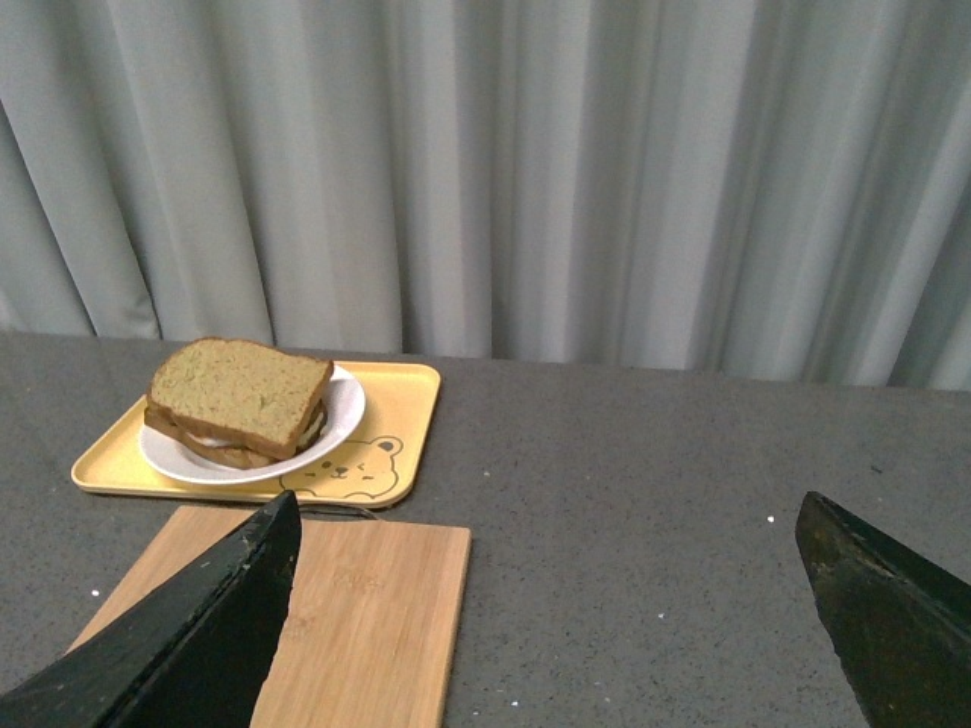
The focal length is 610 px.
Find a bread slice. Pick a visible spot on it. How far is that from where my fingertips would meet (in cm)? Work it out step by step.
Where the fingertips would meet: at (533, 507), depth ≈ 10.0 cm
Bread slice: at (237, 398), depth ≈ 51.9 cm
Forward = object depth − fingertip depth = 51.9 − 10.0 = 41.9 cm
Right of the fingertips ≈ -22.2 cm
Down from the fingertips ≈ 0.0 cm
Distance = √(forward² + right² + down²) = √(41.9² + (-22.2)² + 0.0²) = 47.4 cm
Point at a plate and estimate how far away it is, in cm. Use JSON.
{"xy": [167, 454], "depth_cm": 52.3}
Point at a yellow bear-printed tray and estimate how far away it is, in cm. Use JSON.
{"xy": [369, 470], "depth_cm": 54.9}
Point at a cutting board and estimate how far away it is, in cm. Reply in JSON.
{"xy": [366, 648], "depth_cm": 36.6}
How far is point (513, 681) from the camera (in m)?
0.375
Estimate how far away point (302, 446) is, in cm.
52.8
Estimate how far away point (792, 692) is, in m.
0.368
